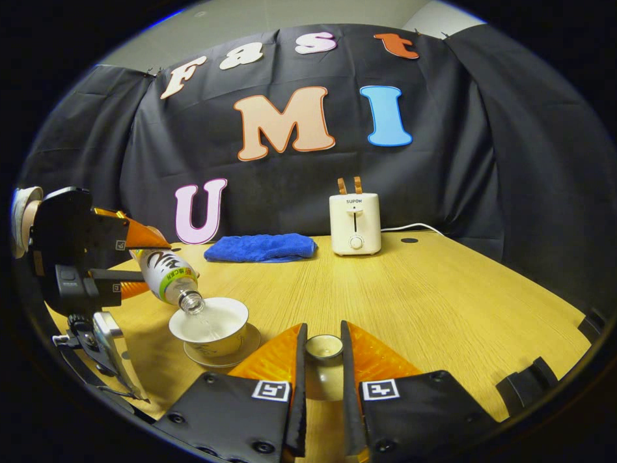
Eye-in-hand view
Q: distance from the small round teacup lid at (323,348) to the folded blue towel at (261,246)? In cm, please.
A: 50.0 cm
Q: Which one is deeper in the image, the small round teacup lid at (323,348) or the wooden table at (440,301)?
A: the wooden table
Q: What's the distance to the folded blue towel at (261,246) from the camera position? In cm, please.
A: 59.9 cm
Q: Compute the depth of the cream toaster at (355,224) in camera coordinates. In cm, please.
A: 51.5 cm
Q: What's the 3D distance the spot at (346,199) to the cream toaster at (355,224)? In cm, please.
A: 7.4 cm
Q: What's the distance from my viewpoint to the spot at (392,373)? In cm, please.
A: 7.7 cm
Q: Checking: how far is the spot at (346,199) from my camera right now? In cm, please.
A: 50.9 cm
